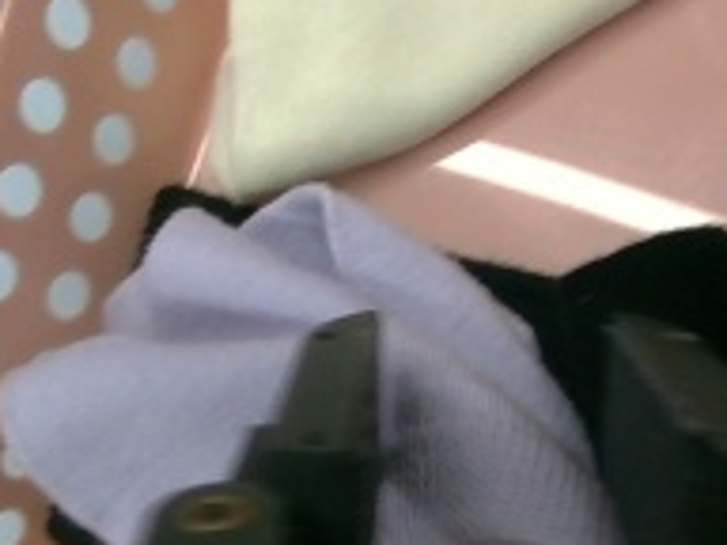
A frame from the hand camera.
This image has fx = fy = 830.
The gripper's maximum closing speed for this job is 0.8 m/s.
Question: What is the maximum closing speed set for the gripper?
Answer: 0.8 m/s

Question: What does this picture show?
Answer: A robot's dark gripper is over lavender, black and cream fabric in a pink container with round holes in its side.

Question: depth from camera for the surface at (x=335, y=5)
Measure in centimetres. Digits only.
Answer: 14.3

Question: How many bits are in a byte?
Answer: Eight bits

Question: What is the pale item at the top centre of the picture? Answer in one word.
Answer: Cloth

